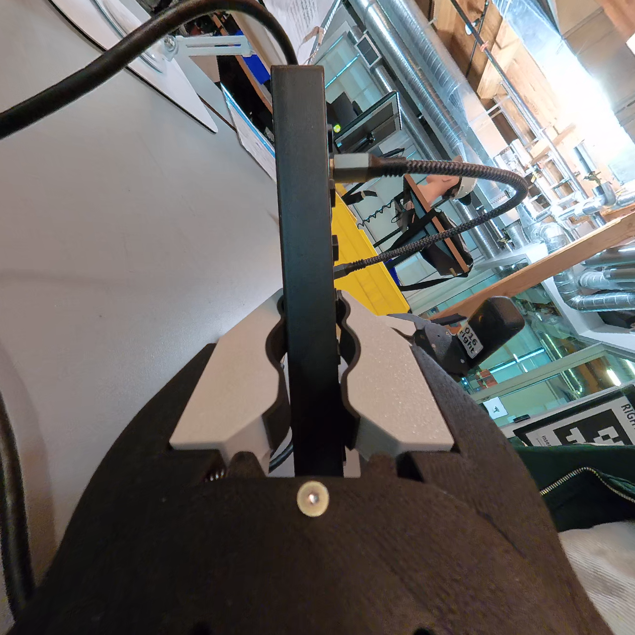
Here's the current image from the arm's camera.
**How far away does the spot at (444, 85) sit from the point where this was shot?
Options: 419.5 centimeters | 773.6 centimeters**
419.5 centimeters

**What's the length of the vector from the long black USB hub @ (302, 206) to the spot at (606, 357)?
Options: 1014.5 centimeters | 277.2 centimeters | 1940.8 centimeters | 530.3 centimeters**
530.3 centimeters

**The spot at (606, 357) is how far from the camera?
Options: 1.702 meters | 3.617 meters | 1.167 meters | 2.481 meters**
3.617 meters

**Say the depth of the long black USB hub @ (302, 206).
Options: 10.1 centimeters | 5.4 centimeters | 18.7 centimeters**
10.1 centimeters

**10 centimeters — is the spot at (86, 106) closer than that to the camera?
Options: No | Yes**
No

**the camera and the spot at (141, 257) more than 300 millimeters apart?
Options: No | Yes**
No

